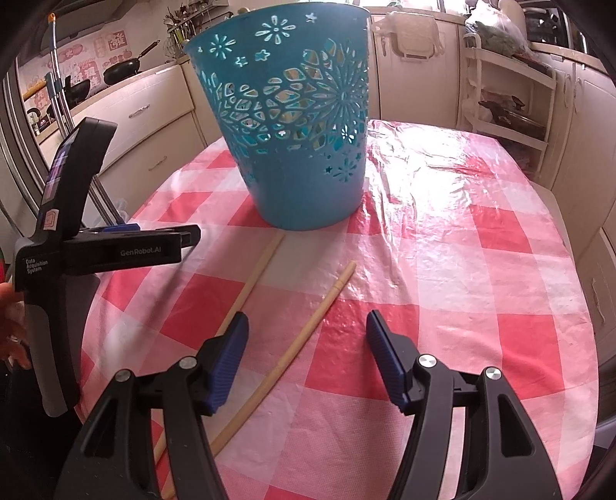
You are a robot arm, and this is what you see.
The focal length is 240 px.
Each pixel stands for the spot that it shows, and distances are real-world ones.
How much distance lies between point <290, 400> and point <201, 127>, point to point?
1608mm.
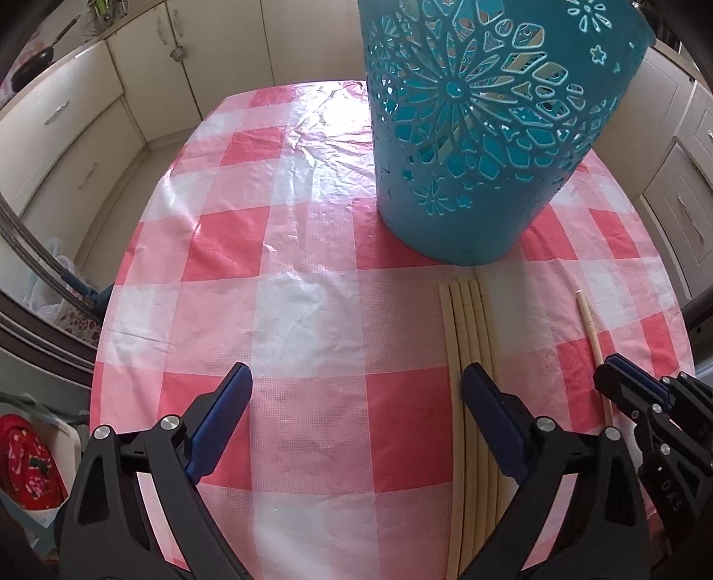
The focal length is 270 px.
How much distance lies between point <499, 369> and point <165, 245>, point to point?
222mm.
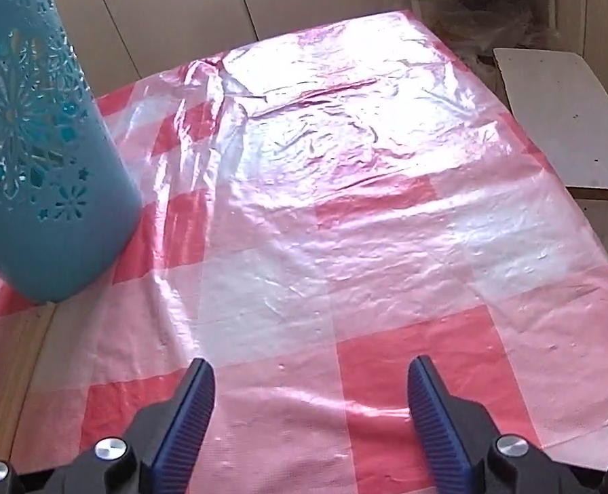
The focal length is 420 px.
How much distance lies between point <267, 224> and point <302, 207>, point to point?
18mm.
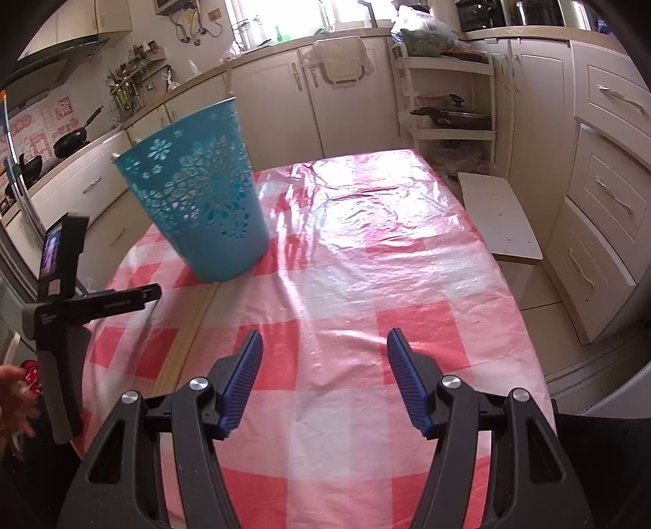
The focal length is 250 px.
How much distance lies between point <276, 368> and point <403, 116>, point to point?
972mm.
